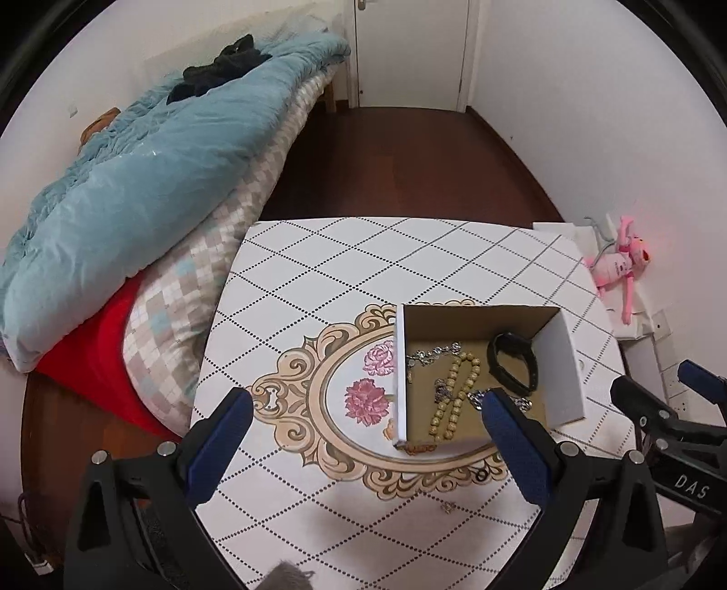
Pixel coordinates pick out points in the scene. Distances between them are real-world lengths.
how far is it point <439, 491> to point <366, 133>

approx. 178.5 centimetres

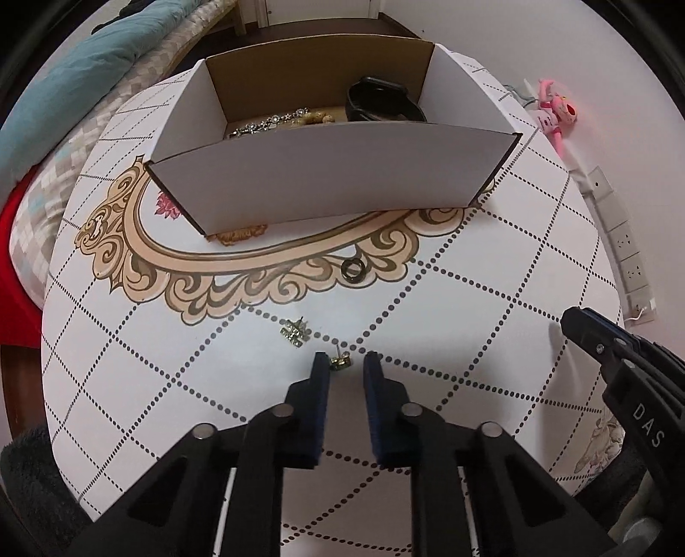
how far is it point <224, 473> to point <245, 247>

approx. 12.1 centimetres

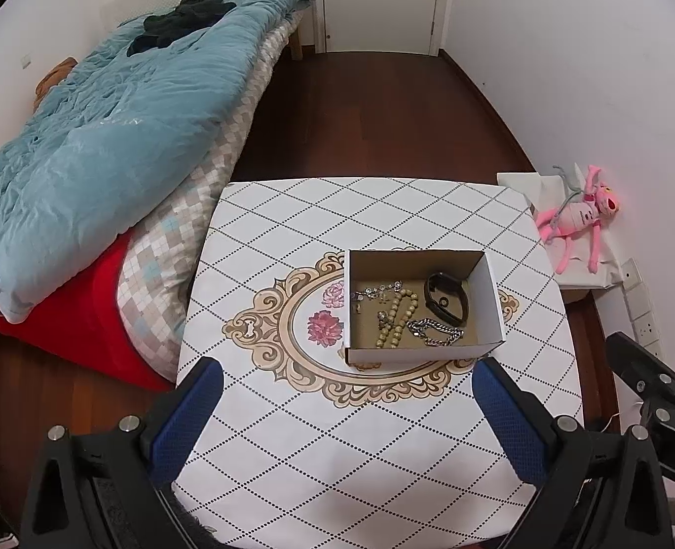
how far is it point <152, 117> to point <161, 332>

approx. 36.6 centimetres

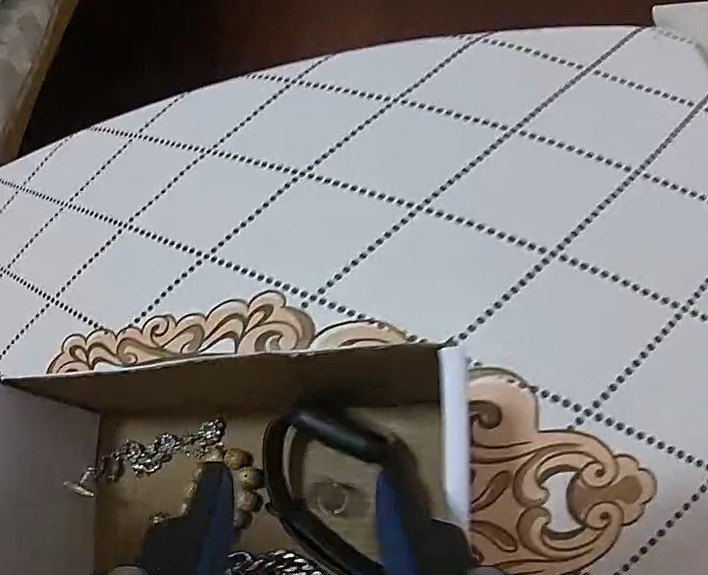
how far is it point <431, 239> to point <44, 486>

approx. 20.3 centimetres

